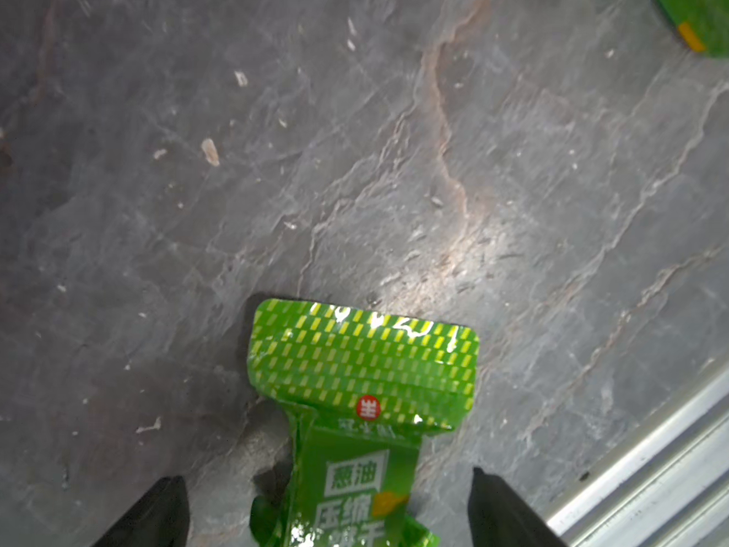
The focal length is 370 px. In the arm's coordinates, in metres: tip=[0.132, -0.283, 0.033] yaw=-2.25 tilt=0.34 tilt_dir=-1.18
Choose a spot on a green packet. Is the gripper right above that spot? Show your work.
Green packet: pixel (370, 377)
Where the gripper would land: (318, 486)
Gap right in the picture ≈ 0.017 m
Gap up in the picture ≈ 0.025 m
Picture right, in the arm's axes = (cos(yaw), sin(yaw)) = (cos(-2.25), sin(-2.25)) = (-0.628, -0.778)
Picture up, in the arm's axes = (-sin(yaw), cos(yaw)) = (0.778, -0.628)
Move = gap right × picture right + gap up × picture up = 0.017 × (-0.628, -0.778) + 0.025 × (0.778, -0.628) = (0.009, -0.029) m
Target = tip + move = (0.132, -0.283) + (0.009, -0.029) = (0.141, -0.312) m
Distance to move = √(0.009² + (-0.029)²) = 0.030 m
Lined up (within 0.02 m)? 0.030 ≥ 0.02, so no
